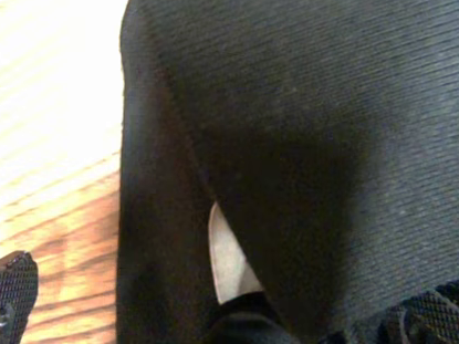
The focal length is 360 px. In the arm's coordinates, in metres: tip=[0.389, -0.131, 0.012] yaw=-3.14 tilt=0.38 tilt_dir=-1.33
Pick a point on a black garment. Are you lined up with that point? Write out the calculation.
Black garment: pixel (343, 69)
Going straight down, the gripper lands at: (209, 260)
Error right in the image ≈ 0.035 m
Error up in the image ≈ 0.055 m
Image right, in the arm's axes = (cos(yaw), sin(yaw)) = (cos(-3.14), sin(-3.14)) = (-1.000, -0.002)
Image up, in the arm's axes = (-sin(yaw), cos(yaw)) = (0.002, -1.000)
Move = error right * image right + error up * image up = 0.035 * (-1.000, -0.002) + 0.055 * (0.002, -1.000) = (-0.035, -0.055) m
Target = tip + move = (0.389, -0.131) + (-0.035, -0.055) = (0.354, -0.186) m
Length of the move = sqrt((-0.035)^2 + (-0.055)^2) = 0.065 m
Lined up (within 0.02 m)? 0.065 >= 0.02, so no
